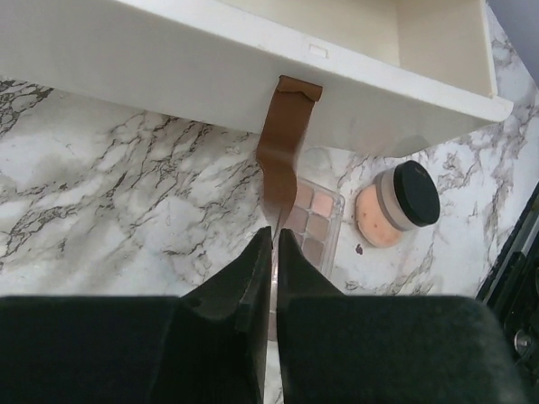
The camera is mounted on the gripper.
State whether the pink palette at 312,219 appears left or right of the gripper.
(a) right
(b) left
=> (a)
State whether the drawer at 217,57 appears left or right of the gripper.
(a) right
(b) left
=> (b)
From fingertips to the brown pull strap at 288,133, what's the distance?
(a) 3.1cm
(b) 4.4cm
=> (b)
